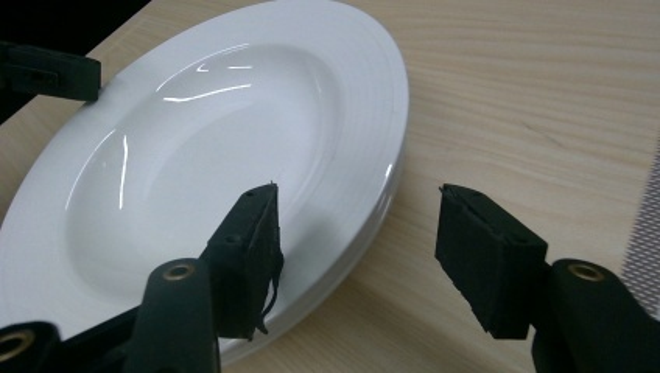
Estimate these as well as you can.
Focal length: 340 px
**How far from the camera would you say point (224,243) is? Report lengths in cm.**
Roughly 7.0 cm.

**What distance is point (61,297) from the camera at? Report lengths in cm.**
Close to 15.1 cm.

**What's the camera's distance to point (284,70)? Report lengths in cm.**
Point (284,70) sits about 20.4 cm away.

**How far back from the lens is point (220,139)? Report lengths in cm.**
About 21.5 cm from the camera.

